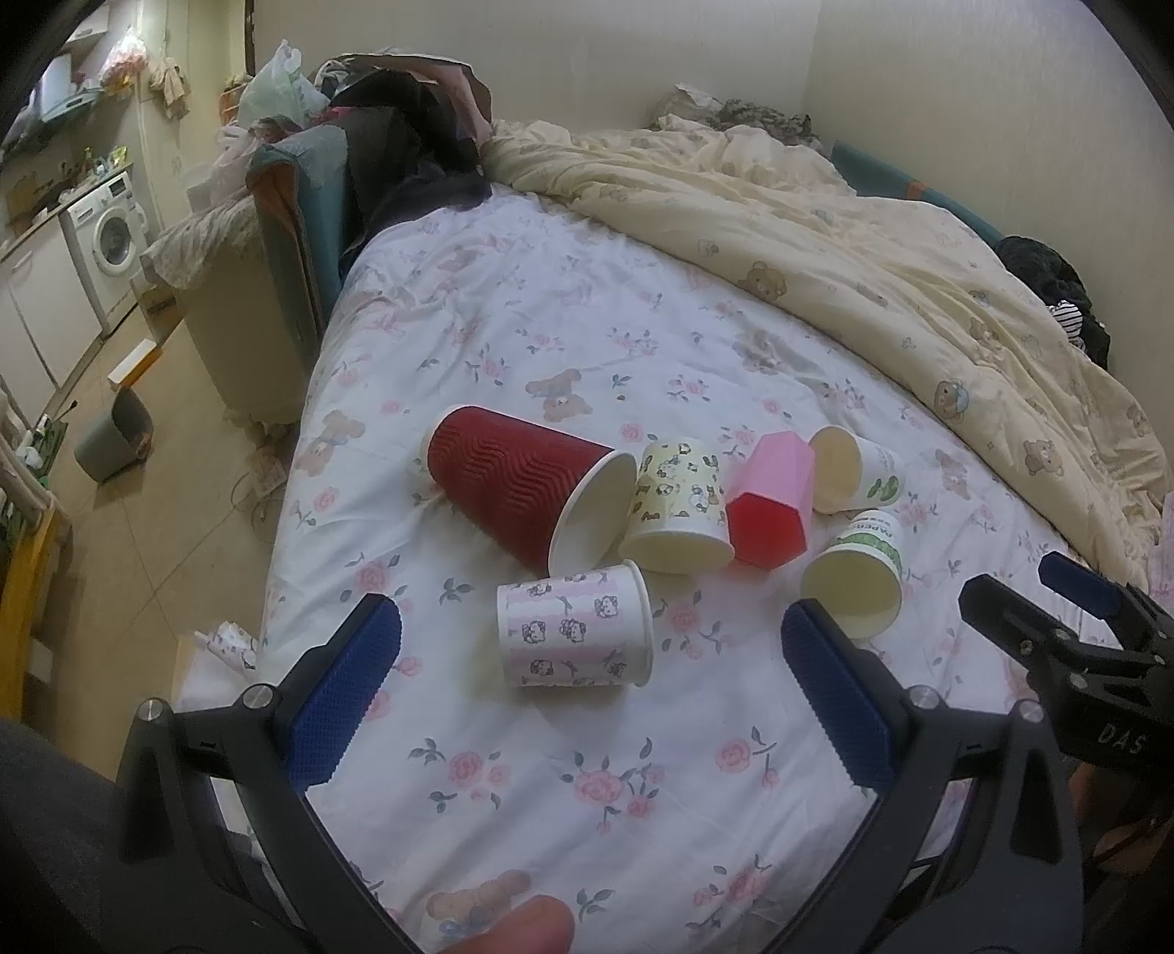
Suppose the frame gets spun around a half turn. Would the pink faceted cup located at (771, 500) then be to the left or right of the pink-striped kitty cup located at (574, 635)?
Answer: Left.
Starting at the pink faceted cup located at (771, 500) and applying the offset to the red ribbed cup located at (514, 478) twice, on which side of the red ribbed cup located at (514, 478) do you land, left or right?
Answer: Left.
